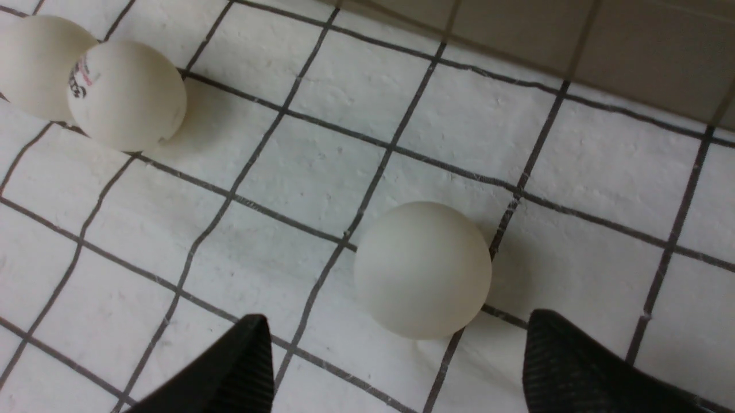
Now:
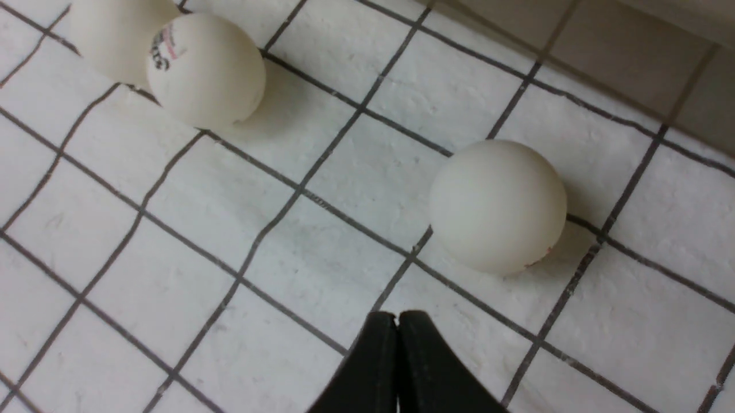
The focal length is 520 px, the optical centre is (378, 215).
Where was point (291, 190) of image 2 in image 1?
[223, 198]
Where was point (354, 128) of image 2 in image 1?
[278, 130]
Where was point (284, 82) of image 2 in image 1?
[206, 97]
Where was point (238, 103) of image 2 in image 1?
[157, 120]
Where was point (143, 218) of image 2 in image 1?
[83, 248]
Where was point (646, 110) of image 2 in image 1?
[546, 70]
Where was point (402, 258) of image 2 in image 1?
[334, 245]
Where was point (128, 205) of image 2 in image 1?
[67, 237]
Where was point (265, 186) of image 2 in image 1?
[197, 198]
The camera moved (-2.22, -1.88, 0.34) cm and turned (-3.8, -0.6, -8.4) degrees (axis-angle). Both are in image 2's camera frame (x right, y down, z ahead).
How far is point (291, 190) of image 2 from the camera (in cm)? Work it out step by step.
In image 1: (223, 198)
Lens distortion: small
Corrected for the turn = (223, 198) rotated by (3.8, 0.6, 8.4) degrees = (235, 141)
Disparity in x = 235 - 291 = -56 px
Pixels from centre = 235 - 378 = -143 px
Depth = (focal length × move right - pixels from centre × move ahead) / disparity = (520 × (-2.22) - (-143) × 0.34) / (-56) = (-1154.4 - (-48.62)) / (-56) = -1105.78 / (-56) = 19.7 cm
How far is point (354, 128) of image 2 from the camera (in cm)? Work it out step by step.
In image 1: (278, 130)
Lens distortion: small
Corrected for the turn = (278, 130) rotated by (3.8, 0.6, 8.4) degrees = (298, 81)
Disparity in x = 298 - 354 = -56 px
Pixels from centre = 298 - 378 = -80 px
Depth = (focal length × move right - pixels from centre × move ahead) / disparity = (520 × (-2.22) - (-80) × 0.34) / (-56) = (-1154.4 - (-27.2)) / (-56) = -1127.2 / (-56) = 20.1 cm
